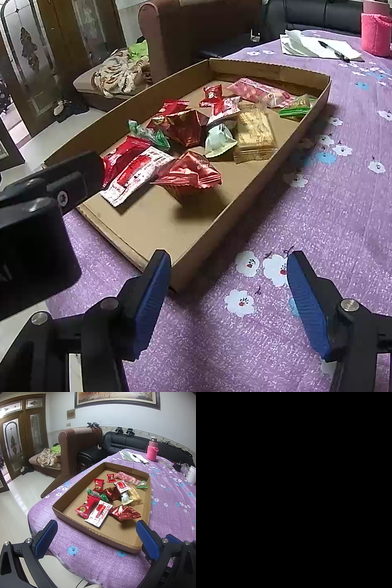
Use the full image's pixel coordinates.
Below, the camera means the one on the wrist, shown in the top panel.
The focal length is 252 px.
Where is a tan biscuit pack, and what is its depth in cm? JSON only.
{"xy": [254, 132], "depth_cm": 24.7}
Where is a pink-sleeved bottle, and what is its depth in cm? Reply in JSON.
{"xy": [377, 30], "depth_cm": 42.5}
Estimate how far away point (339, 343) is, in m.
0.061
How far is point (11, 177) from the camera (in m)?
1.745
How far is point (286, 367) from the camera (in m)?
0.112
